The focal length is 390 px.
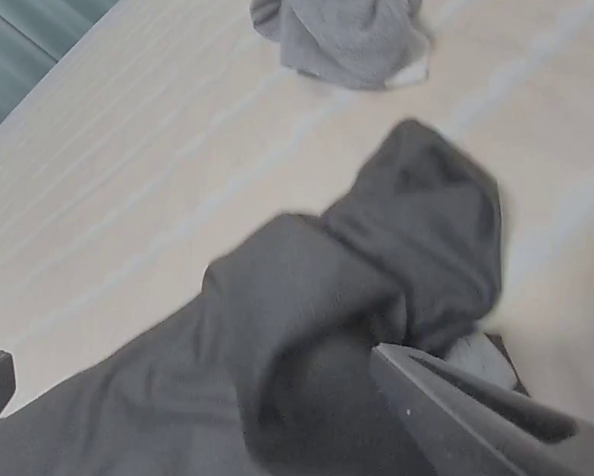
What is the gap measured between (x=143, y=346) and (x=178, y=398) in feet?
0.163

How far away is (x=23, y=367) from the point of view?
312mm

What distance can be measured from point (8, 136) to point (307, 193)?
1048 mm

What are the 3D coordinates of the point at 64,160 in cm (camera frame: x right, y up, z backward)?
(-33.4, 10.6, -49.5)

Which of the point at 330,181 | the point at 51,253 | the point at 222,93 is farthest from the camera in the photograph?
the point at 51,253

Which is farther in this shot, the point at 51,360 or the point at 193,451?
the point at 51,360

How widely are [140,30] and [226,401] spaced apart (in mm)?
649

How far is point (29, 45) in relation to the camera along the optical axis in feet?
3.695

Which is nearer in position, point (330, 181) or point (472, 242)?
point (472, 242)

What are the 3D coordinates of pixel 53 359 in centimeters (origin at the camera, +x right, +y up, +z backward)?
(-20.1, -11.4, -29.5)

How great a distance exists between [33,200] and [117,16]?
588 millimetres

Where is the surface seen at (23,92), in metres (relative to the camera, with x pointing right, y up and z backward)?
(-1.099, 0.574, -1.260)

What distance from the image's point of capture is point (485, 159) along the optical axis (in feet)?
0.634

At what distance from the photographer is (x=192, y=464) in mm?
189

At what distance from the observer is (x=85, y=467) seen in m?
0.215

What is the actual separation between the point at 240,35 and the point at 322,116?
7.45 inches

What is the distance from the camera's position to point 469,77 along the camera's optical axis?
0.711 feet

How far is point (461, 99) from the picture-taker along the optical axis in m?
0.214

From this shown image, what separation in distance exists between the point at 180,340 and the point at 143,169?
0.196m

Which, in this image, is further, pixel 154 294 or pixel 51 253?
pixel 51 253

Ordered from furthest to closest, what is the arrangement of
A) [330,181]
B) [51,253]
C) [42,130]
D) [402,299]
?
[42,130] → [51,253] → [330,181] → [402,299]

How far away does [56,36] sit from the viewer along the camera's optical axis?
1147 mm

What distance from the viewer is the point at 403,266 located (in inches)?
6.75
